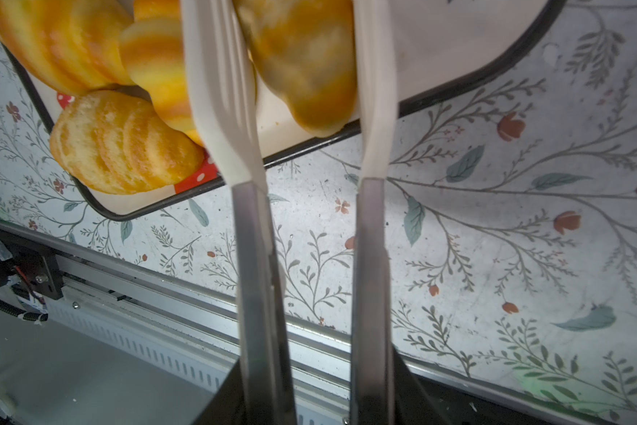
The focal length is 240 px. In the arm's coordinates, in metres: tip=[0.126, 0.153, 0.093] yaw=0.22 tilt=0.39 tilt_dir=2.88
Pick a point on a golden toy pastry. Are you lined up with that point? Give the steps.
Golden toy pastry: at (114, 146)
Spot straight below the gripper: (359, 244)
Error right in the image ≈ -0.149 m
Error up in the image ≈ 0.063 m
Image right, in the arm's axes = (cos(yaw), sin(yaw)) = (cos(0.22), sin(0.22)) = (0.976, 0.218)
Image up, in the arm's axes = (-sin(yaw), cos(yaw)) = (-0.218, 0.976)
Move = error right * image right + error up * image up = -0.149 * (0.976, 0.218) + 0.063 * (-0.218, 0.976) = (-0.159, 0.029) m
New position = tip + move = (0.126, 0.153) + (-0.159, 0.029) = (-0.033, 0.182) m
Distance to move = sqrt((-0.159)^2 + 0.029^2) = 0.162 m
Lined up (within 0.02 m)? 0.162 >= 0.02, so no
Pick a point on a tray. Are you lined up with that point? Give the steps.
Tray: at (469, 32)
Spot straight below the gripper: (359, 244)
Error right in the image ≈ 0.049 m
Error up in the image ≈ 0.114 m
Image right, in the arm's axes = (cos(yaw), sin(yaw)) = (cos(0.22), sin(0.22)) = (0.976, 0.218)
Image up, in the arm's axes = (-sin(yaw), cos(yaw)) = (-0.218, 0.976)
Move = error right * image right + error up * image up = 0.049 * (0.976, 0.218) + 0.114 * (-0.218, 0.976) = (0.023, 0.122) m
New position = tip + move = (0.126, 0.153) + (0.023, 0.122) = (0.149, 0.275) m
Distance to move = sqrt(0.023^2 + 0.122^2) = 0.124 m
Lined up (within 0.02 m)? 0.124 >= 0.02, so no
